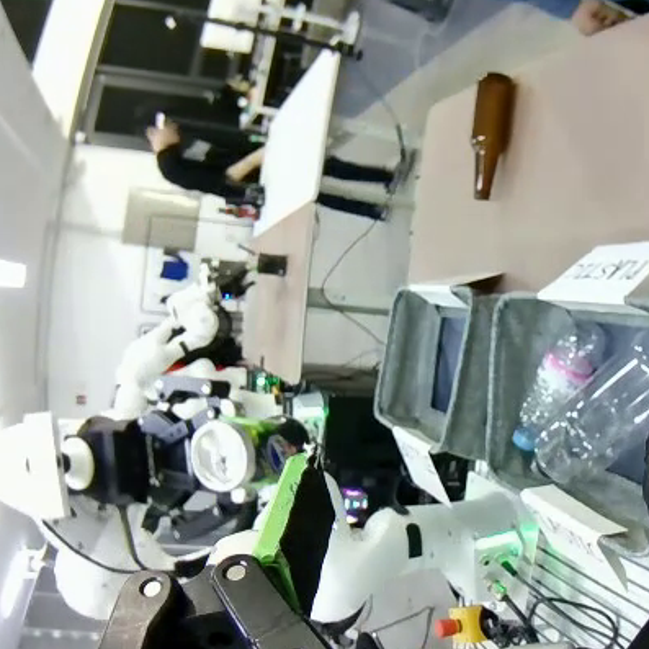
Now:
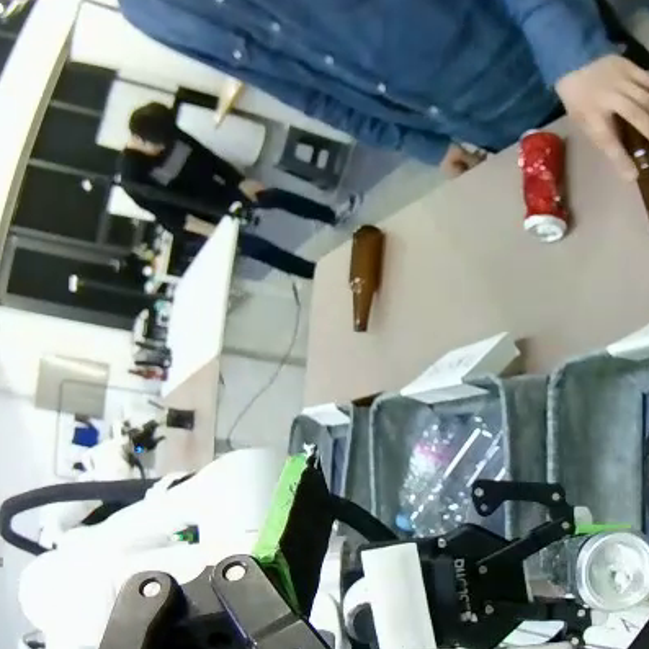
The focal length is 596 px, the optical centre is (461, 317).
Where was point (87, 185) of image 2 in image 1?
[171, 24]
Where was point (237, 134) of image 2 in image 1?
out of view
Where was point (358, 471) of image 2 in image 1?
[473, 372]
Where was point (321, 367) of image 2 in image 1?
[431, 232]
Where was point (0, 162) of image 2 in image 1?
[84, 7]
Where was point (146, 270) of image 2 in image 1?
[241, 101]
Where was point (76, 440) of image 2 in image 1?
[164, 274]
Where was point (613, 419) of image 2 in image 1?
out of view
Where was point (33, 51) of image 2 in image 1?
out of view
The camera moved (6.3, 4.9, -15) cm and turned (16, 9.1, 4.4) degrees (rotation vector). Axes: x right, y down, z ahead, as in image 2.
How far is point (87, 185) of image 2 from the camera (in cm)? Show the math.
Match in image 1: (171, 24)
Lens distortion: too large to triangulate
Estimated depth ≈ 475.9 cm
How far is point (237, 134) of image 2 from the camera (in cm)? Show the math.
Match in image 1: out of view, so can't triangulate
Estimated depth ≈ 423.7 cm
